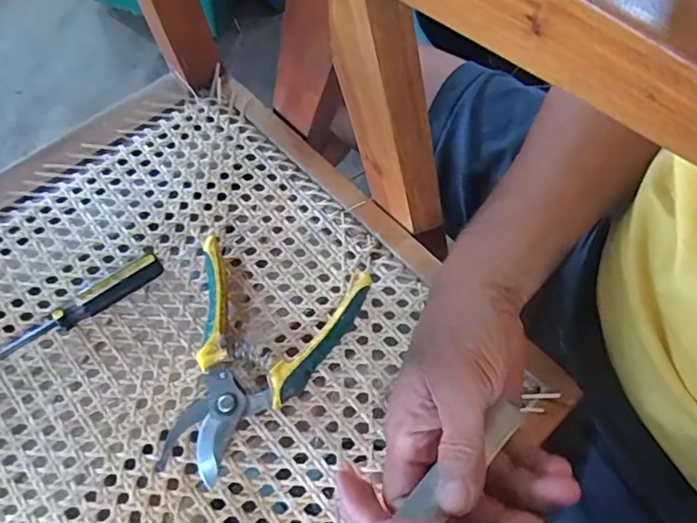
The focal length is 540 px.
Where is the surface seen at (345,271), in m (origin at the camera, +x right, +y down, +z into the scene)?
(-0.002, 0.008, 0.451)

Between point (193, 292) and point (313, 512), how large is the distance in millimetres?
192

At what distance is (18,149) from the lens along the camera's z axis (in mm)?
1117

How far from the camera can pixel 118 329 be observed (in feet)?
1.416

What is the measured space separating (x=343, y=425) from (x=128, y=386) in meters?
0.164

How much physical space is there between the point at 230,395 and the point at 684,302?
0.293m

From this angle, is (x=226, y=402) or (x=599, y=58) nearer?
(x=599, y=58)

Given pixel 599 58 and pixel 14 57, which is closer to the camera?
pixel 599 58

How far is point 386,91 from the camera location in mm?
359

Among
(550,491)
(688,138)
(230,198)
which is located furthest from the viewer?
(230,198)

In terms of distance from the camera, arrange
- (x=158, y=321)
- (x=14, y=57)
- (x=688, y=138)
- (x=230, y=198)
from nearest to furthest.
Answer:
(x=688, y=138)
(x=158, y=321)
(x=230, y=198)
(x=14, y=57)

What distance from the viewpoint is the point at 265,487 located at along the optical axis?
378mm

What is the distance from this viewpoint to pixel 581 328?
14.43 inches

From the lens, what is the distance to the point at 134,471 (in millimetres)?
384

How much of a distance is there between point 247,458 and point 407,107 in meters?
0.272

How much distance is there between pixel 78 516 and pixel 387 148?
13.04 inches

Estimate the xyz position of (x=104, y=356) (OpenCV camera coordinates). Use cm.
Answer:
(-18.7, 7.3, 42.2)

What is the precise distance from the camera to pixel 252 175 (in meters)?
0.495

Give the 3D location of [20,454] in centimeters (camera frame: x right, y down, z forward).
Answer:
(-23.2, 13.7, 39.1)

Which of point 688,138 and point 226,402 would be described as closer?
point 688,138

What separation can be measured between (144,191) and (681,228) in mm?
416

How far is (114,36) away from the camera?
1235mm

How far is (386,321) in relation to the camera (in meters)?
0.430
